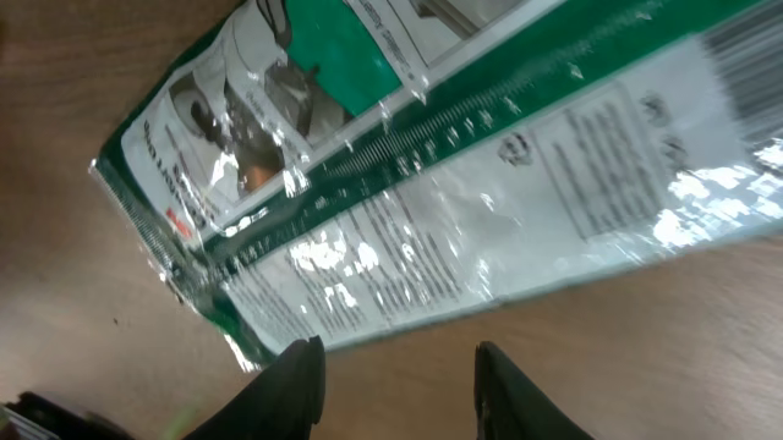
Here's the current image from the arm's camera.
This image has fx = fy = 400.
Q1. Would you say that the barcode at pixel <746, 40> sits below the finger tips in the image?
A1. no

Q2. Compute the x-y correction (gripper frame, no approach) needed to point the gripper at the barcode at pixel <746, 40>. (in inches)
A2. 2.8 in to the right; 2.8 in up

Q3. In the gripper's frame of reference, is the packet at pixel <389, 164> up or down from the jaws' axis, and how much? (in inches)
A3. 1.4 in up

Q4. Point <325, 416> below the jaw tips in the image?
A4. yes

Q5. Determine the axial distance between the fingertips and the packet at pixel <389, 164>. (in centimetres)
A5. 4.8 cm

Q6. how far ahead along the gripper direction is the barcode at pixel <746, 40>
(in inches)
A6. 0.6 in

